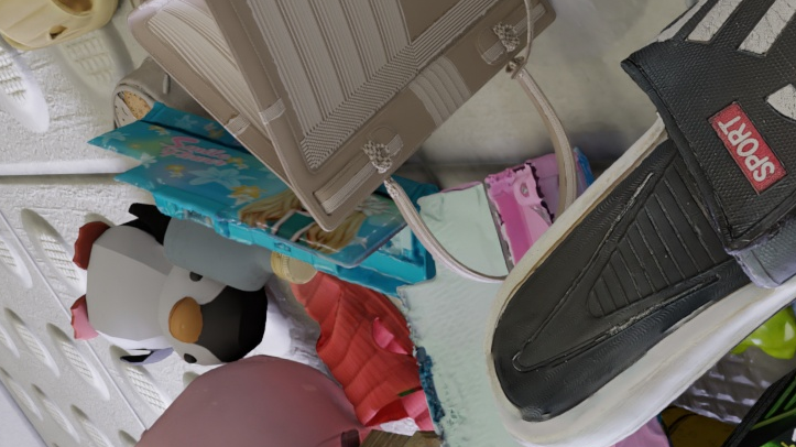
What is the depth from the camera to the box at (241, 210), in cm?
66.8
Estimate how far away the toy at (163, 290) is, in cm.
94.8
